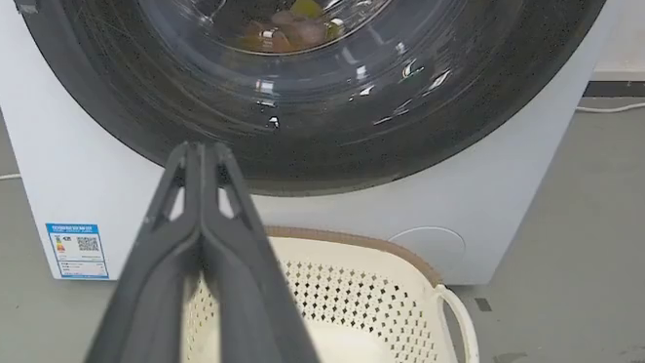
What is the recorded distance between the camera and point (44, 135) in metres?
0.474

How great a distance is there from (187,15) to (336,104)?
6.83 inches

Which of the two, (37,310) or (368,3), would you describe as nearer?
(368,3)

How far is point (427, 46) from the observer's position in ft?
1.501

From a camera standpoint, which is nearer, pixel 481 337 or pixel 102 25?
pixel 102 25

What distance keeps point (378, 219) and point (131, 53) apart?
363 mm

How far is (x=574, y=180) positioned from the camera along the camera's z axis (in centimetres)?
100.0

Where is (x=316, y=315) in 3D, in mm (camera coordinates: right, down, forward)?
(-12, 180, 680)

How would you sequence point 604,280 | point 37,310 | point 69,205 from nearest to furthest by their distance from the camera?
point 69,205 < point 37,310 < point 604,280

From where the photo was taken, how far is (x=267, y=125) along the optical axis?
0.473m

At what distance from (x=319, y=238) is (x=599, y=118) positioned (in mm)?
851

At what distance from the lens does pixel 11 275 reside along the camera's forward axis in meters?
0.656

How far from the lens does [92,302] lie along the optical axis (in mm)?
646

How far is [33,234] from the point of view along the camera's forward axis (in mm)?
721

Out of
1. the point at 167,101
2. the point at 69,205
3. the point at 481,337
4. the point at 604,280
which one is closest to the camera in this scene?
the point at 167,101

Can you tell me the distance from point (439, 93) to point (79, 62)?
333 millimetres

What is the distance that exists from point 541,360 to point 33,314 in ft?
2.225

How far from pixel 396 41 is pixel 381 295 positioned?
0.317 m

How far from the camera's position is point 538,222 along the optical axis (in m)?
0.902

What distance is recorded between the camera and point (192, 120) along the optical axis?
45.5 cm

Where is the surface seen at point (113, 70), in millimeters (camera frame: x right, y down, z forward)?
(-192, -101, 408)

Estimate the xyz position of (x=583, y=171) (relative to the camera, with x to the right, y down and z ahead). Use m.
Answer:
(0.483, -0.024, 1.026)

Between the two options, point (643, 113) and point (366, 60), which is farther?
point (643, 113)
